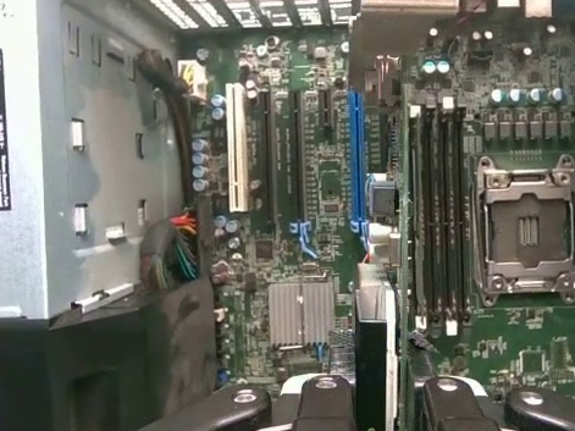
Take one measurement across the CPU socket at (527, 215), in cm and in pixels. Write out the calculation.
Actual size ~ 8.4 cm
Endpoints: (525, 170), (531, 293)
Apparent size = sqrt((531 - 525)**2 + (293 - 170)**2) = 123 px
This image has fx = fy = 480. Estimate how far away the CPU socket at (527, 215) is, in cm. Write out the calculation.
Depth = focal length * actual size / apparent size = 480 * 8.4 / 123 = 32.8 cm
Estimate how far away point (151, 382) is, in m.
0.23
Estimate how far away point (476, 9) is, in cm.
31.4
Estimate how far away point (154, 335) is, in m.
0.23
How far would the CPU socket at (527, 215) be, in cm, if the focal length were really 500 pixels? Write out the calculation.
Depth = focal length * actual size / apparent size = 500 * 8.4 / 123 = 34.1 cm
